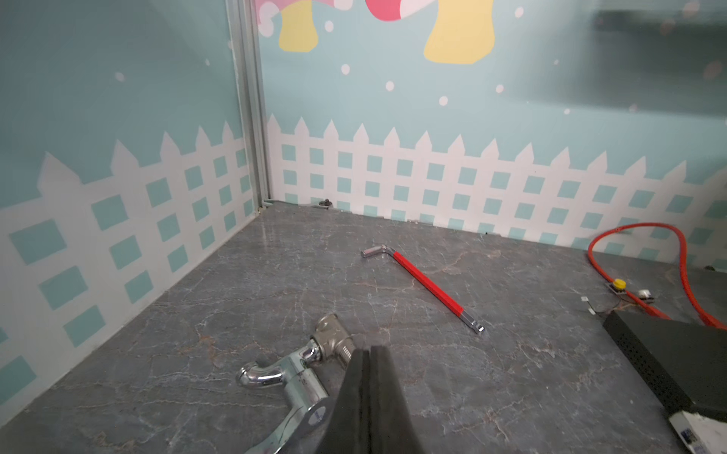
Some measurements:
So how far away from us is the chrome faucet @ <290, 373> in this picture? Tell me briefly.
Around 21.0 cm.
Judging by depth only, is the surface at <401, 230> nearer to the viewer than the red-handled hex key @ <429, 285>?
No
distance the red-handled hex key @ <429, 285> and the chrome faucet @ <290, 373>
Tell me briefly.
My estimate is 19.8 cm.
